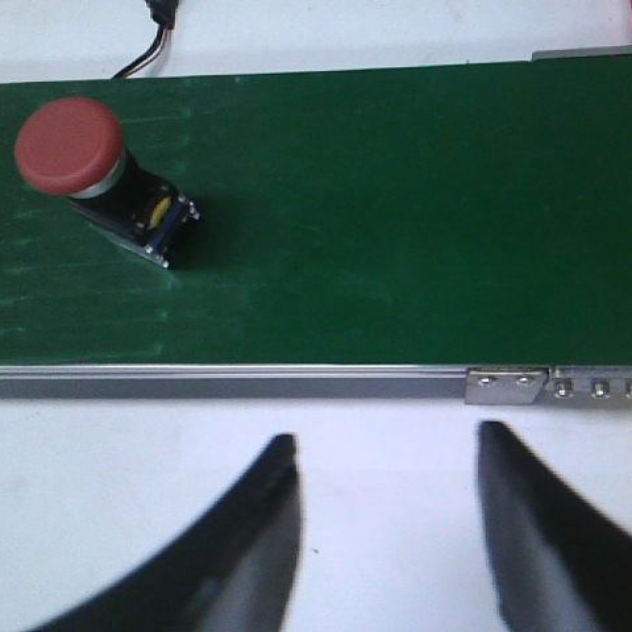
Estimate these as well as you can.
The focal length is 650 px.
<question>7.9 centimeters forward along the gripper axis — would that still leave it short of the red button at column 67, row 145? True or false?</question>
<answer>true</answer>
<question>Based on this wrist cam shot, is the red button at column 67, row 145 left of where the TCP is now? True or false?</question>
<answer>true</answer>
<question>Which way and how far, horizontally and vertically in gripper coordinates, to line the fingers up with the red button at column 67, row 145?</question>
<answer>10.9 centimeters to the left, 4.3 centimeters up</answer>
